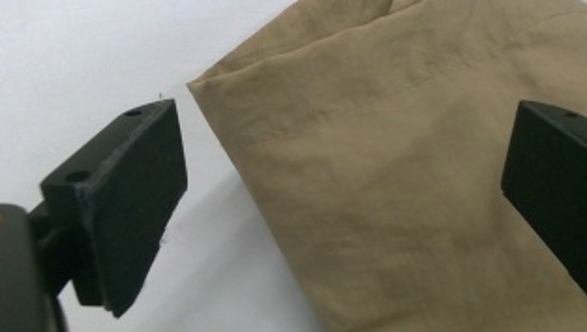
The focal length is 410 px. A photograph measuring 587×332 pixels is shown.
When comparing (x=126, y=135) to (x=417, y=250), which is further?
(x=417, y=250)

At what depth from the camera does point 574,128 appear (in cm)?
7.7

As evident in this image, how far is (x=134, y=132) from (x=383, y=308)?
0.278 ft

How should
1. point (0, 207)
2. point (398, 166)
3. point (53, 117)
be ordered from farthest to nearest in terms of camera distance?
point (53, 117) → point (398, 166) → point (0, 207)

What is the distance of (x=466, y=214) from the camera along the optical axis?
0.371ft

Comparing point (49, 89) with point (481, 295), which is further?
point (49, 89)

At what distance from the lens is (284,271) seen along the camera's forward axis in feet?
0.499

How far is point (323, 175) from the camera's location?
0.116m

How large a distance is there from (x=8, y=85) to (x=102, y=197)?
14.3 cm

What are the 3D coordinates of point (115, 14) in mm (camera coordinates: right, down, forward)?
(-83, -71, 195)

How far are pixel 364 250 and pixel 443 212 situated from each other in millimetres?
25

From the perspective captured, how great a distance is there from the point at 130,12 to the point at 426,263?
173 mm

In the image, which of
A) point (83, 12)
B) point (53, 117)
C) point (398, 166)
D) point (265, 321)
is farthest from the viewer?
point (83, 12)

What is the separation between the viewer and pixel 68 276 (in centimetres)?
7.1

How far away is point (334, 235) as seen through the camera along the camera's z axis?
0.118 meters

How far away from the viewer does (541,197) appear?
3.30 inches

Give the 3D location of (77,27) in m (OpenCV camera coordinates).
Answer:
(-0.098, -0.064, 0.191)

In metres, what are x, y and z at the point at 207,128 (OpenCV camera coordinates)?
(-0.036, -0.016, 0.174)

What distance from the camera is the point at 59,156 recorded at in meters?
0.165

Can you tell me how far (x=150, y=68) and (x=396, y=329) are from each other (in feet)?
0.480

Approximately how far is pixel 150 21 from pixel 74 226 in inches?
5.95

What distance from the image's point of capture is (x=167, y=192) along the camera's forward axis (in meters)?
0.097

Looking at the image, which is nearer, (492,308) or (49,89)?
(492,308)
